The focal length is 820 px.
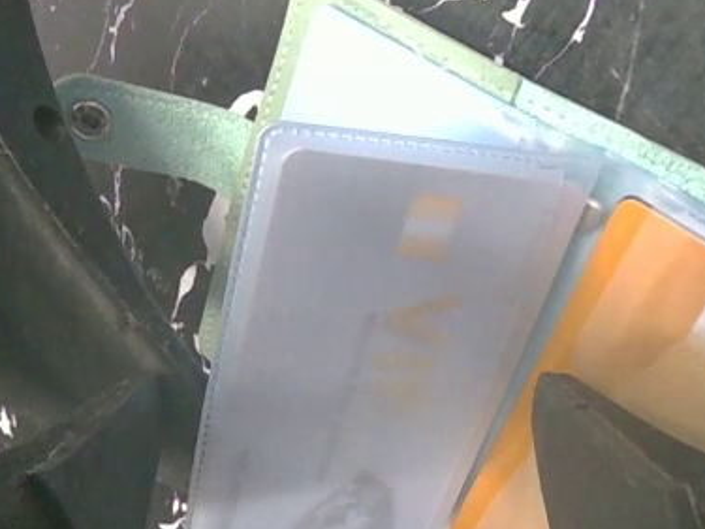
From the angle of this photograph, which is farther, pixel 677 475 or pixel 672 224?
pixel 672 224

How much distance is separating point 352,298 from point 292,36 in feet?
0.238

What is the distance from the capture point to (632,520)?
3.75 inches

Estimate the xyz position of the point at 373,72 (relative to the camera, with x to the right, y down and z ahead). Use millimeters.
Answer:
(4, -40, 170)

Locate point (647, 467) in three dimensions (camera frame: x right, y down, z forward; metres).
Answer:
(0.035, 0.024, 0.094)

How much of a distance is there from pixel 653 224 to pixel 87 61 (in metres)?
0.178

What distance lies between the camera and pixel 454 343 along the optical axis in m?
0.152

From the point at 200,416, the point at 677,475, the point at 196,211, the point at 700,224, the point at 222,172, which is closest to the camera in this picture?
the point at 677,475

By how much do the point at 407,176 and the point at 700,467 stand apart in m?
0.067

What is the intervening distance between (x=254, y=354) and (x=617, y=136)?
0.247ft

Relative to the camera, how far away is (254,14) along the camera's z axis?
195 mm

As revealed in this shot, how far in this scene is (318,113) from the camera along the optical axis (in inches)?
7.12

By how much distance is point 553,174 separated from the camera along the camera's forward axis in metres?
0.141

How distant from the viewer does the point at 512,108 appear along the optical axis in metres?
0.154

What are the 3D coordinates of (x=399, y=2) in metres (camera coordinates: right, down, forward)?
(0.010, -0.053, 0.168)

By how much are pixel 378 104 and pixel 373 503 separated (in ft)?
0.269

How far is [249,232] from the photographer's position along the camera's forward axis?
14.0cm

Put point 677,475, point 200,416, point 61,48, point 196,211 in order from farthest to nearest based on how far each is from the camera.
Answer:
point 61,48 > point 196,211 > point 200,416 > point 677,475

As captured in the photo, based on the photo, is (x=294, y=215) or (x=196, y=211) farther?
(x=196, y=211)

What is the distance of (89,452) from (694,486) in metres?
0.076

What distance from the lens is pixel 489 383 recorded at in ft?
0.511

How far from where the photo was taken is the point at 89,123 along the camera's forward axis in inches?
7.03

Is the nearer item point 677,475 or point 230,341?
point 677,475
